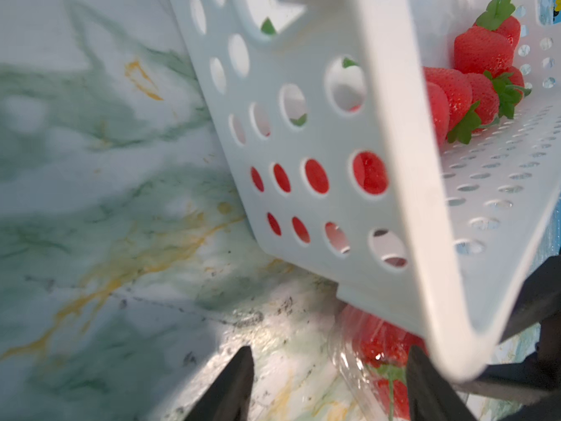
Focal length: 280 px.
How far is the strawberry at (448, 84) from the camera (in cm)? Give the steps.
Real span ≈ 3.0 cm
Opposite edges: (440, 68), (464, 115)
Apparent span = √((464 - 440)² + (115 - 68)²) = 53 px
Distance from the camera = focal length · real span / apparent span = 280 · 3.0 / 53 = 15.8 cm
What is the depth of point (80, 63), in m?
0.076
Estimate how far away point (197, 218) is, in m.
0.097
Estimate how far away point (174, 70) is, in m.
0.092
